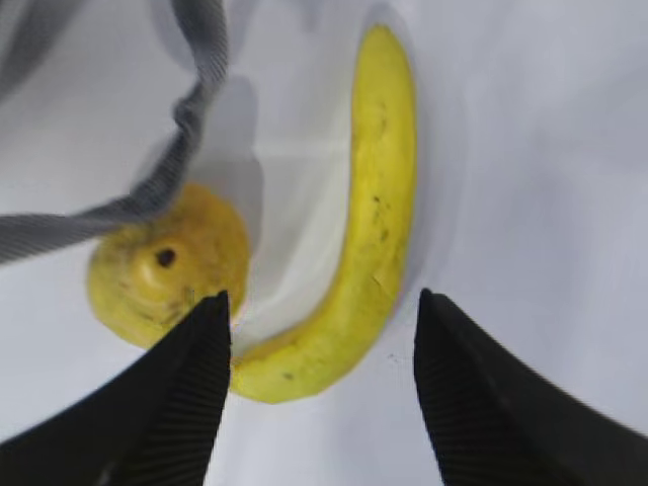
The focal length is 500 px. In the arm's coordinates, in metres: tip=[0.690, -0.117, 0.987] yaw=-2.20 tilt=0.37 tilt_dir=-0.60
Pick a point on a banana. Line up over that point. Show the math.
Banana: pixel (300, 361)
Spot straight below the gripper: (319, 249)
Error right in the image ≈ -0.010 m
Error up in the image ≈ -0.052 m
Image right, in the arm's axes = (cos(yaw), sin(yaw)) = (cos(-2.20), sin(-2.20)) = (-0.589, -0.808)
Image up, in the arm's axes = (-sin(yaw), cos(yaw)) = (0.808, -0.589)
Move = error right × image right + error up × image up = -0.010 × (-0.589, -0.808) + (-0.052) × (0.808, -0.589) = (-0.036, 0.039) m
Goal = tip + move = (0.690, -0.117) + (-0.036, 0.039) = (0.654, -0.078) m
Length of the move = √((-0.036)² + 0.039²) = 0.053 m
Lined up before the move (within 0.02 m)? 0.053 ≥ 0.02, so no
